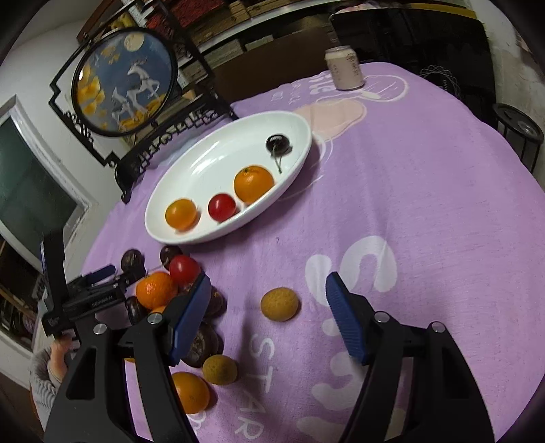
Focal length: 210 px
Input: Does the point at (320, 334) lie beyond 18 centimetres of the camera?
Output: no
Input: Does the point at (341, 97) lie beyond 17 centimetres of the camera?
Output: yes
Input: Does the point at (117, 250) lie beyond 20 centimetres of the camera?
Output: yes
